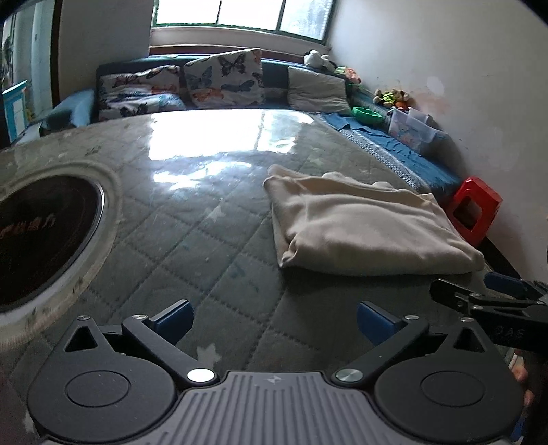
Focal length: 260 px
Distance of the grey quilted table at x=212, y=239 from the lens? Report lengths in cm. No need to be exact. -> 23 cm.
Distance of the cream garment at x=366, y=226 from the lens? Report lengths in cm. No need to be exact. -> 25 cm.
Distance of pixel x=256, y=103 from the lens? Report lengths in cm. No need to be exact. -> 182 cm.
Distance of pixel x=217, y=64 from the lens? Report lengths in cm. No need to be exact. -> 155 cm.
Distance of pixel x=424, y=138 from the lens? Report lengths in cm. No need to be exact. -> 156 cm.
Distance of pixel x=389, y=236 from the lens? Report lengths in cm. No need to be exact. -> 24 cm.
